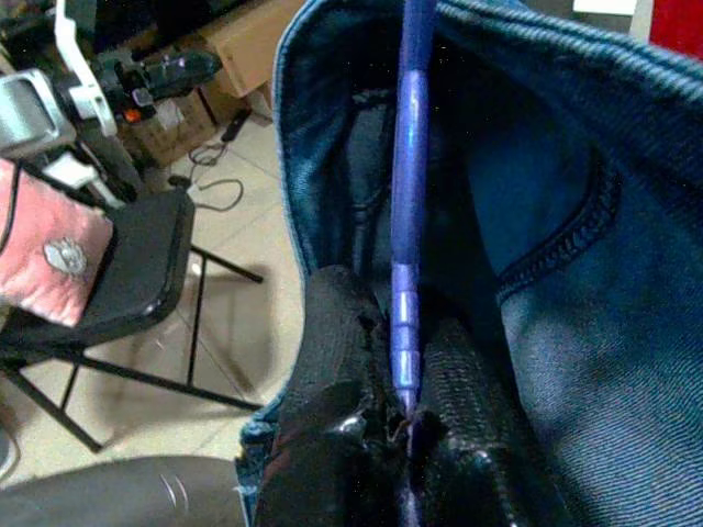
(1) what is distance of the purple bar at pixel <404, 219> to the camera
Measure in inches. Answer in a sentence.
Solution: The camera sees the purple bar at pixel <404, 219> at a depth of 3.0 in.
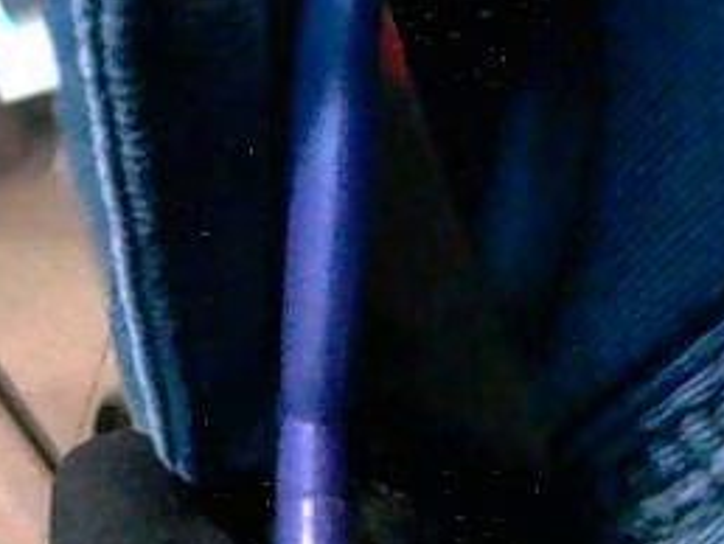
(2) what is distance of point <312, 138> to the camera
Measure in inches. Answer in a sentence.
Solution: The camera sees point <312, 138> at a depth of 2.6 in.
